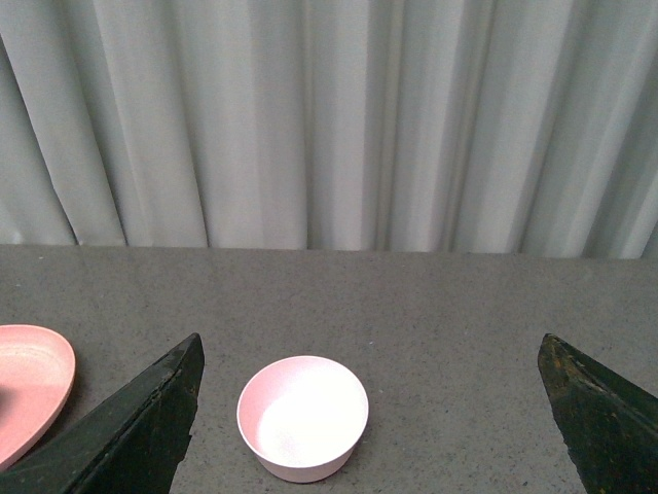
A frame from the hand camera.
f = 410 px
Give me the range from the camera to the point at (x=450, y=25). 53.1 centimetres
Depth reading at the point at (x=113, y=223)? 68.4 centimetres
What's the camera's distance to the point at (x=509, y=274)? 64.3 centimetres
Estimate, in the real 3D scene, the distance from the point at (x=432, y=205) to the point at (x=113, y=223). 53.2 centimetres
What's farther from the viewpoint: the point at (x=457, y=454) or the point at (x=294, y=133)? the point at (x=294, y=133)
